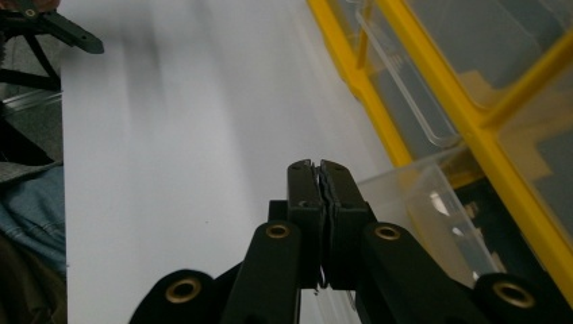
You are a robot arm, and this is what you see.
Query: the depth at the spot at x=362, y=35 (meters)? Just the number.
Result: 0.23
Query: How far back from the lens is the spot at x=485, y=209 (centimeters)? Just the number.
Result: 22
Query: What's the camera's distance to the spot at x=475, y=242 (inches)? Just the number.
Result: 5
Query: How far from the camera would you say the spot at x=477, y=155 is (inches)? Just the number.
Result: 5
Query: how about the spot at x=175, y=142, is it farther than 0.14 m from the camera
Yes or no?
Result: Yes
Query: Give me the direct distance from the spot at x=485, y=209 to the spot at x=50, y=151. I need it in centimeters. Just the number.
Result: 132
